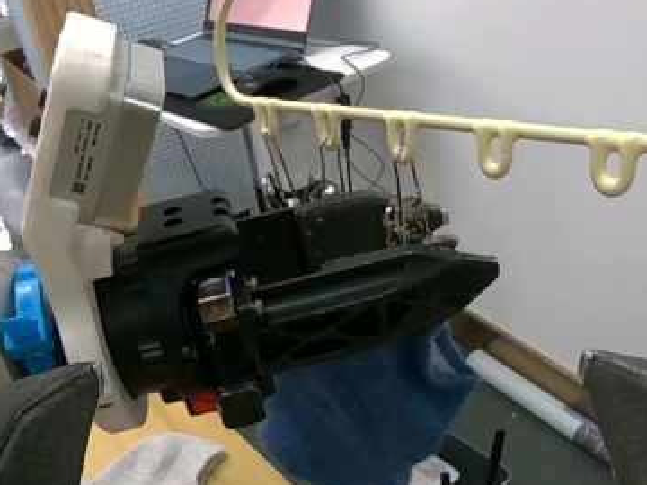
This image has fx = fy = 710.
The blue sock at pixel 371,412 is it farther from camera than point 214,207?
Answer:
Yes
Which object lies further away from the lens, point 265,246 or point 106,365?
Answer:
Point 265,246 lies farther out.
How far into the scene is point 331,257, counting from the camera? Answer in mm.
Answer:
Roughly 225 mm from the viewpoint.
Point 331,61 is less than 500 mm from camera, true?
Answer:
No
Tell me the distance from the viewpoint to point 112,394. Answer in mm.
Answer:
The camera is 183 mm from point 112,394.
